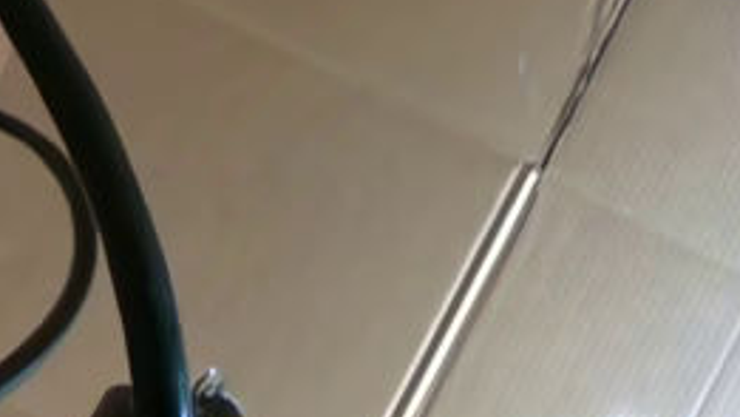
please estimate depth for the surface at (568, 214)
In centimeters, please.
approximately 79.8 centimetres

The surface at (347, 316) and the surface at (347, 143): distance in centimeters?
approximately 14.4 centimetres

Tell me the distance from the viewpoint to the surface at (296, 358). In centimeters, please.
approximately 79.1 centimetres

